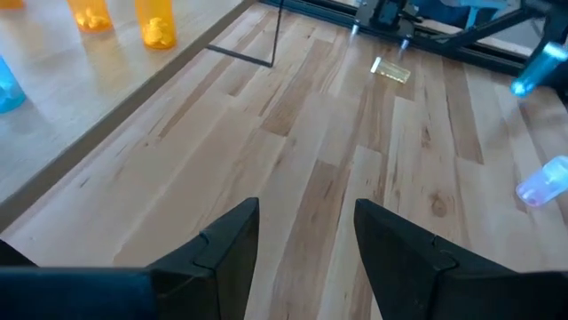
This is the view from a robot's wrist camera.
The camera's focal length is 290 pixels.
Give the two-axis move, ignoring depth, that centers the gripper on the yellow medicine bottle at pixel column 90, row 25. [cm] No need to be exact.
Left: 15 cm and up: 8 cm.

to reach the pale blue bottle at pixel column 14, row 93 the gripper should move how much each direction in its frame
[cm] No need to be exact.
Left: 15 cm, up: 4 cm and forward: 5 cm.

would 6 cm of forward travel leave the gripper short of the yellow medicine bottle at pixel column 90, row 25
Reply YES or NO.
YES.

